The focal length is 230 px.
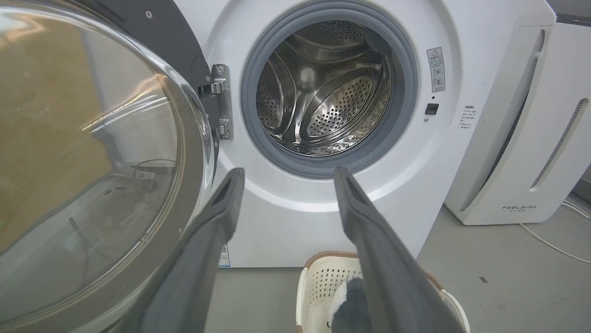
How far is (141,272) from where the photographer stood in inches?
10.93

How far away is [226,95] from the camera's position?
0.414m

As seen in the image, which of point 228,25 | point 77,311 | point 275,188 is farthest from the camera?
point 275,188

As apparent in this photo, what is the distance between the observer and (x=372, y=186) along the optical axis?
52.4cm

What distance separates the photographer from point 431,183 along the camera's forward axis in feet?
1.665

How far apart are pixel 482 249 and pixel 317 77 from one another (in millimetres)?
821

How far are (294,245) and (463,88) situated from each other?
50.5 cm

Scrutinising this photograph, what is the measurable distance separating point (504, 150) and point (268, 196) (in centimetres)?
76.3

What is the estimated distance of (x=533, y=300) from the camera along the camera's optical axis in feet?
1.879

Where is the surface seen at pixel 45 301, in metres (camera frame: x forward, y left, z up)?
(0.225, 0.268, -0.152)

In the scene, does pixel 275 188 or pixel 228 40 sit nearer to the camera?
pixel 228 40

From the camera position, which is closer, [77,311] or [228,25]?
[77,311]

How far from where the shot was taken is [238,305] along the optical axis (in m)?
0.561

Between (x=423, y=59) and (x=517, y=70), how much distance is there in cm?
46.1

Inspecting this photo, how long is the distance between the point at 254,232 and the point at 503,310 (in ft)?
2.290

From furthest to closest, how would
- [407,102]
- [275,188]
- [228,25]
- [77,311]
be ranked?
[275,188] > [407,102] > [228,25] > [77,311]

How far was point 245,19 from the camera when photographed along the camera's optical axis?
366 mm

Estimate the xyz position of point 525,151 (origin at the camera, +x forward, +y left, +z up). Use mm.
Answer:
(650, -719, 32)

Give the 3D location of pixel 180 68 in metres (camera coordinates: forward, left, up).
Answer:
(0.296, 0.147, 0.123)

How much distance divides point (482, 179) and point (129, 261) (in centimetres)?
99.9

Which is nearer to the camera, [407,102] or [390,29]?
[390,29]

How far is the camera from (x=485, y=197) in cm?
75.0

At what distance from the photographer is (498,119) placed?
2.214 feet
